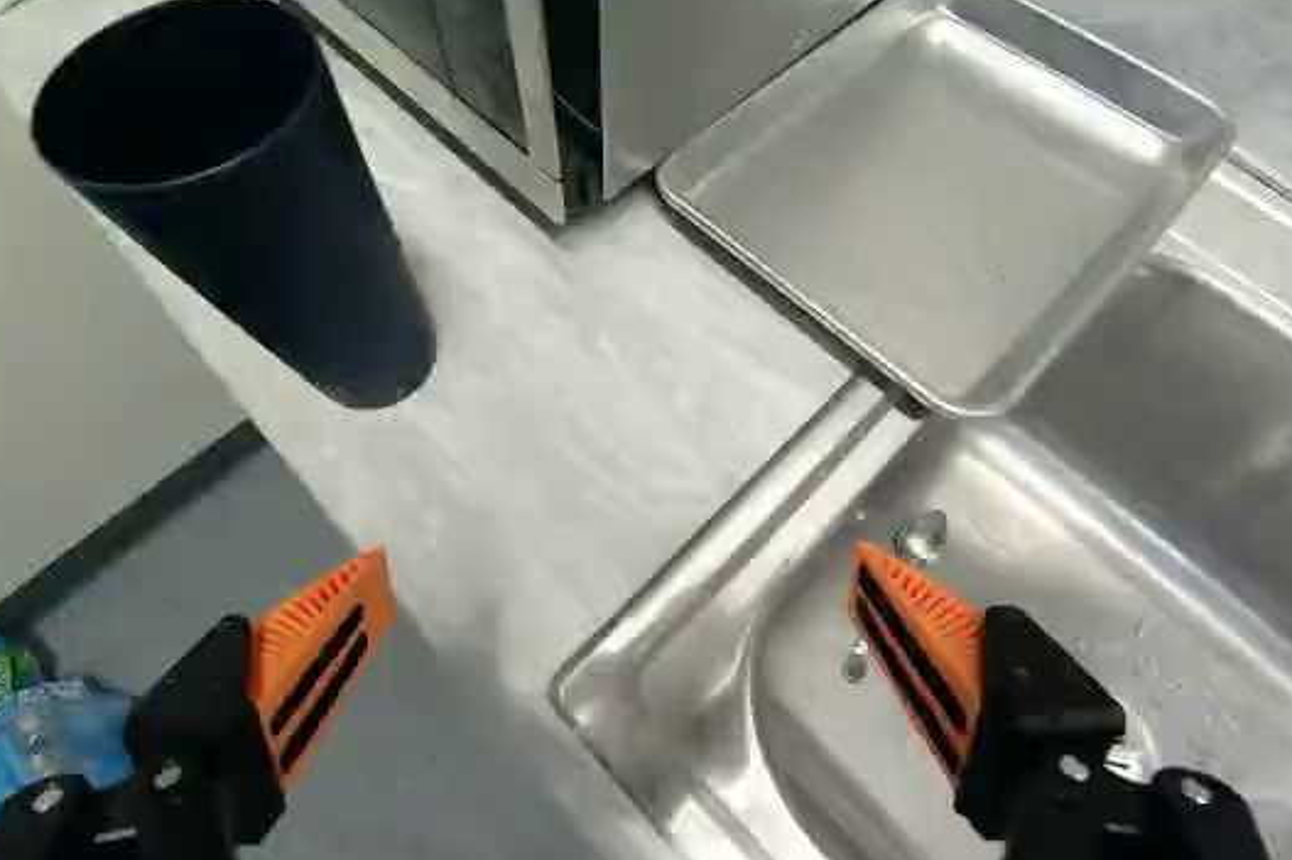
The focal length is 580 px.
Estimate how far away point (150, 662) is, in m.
1.036
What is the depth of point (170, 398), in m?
1.008
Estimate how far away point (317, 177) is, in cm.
18.8
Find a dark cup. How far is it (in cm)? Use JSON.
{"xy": [192, 118], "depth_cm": 21.8}
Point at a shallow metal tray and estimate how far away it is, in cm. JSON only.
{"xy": [962, 170], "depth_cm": 37.0}
